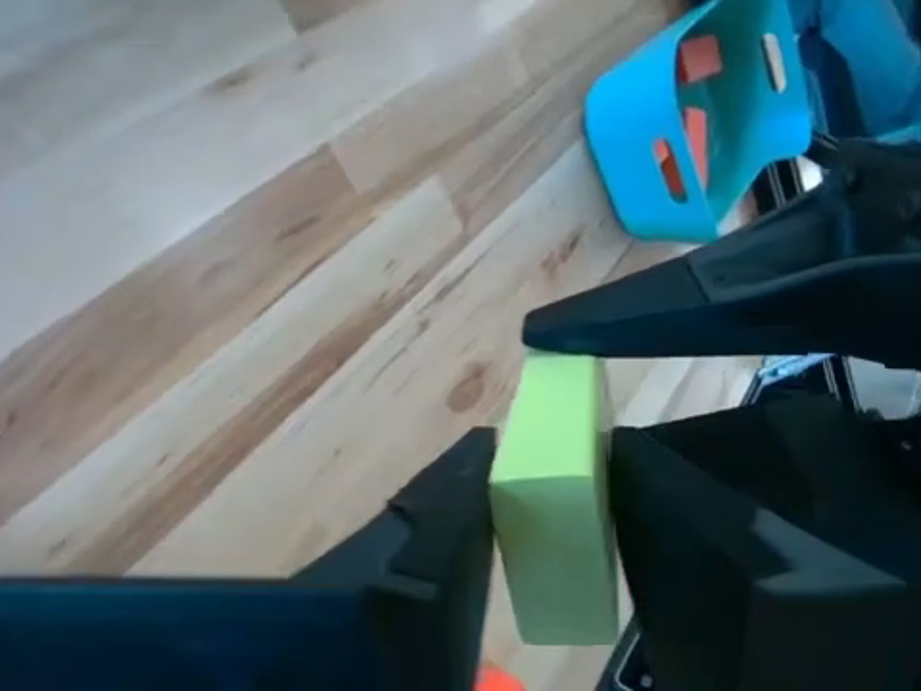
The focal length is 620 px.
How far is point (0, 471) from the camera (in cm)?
21.0
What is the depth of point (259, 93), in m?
0.27
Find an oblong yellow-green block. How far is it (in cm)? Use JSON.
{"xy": [549, 471], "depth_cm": 8.9}
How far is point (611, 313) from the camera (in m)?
0.12
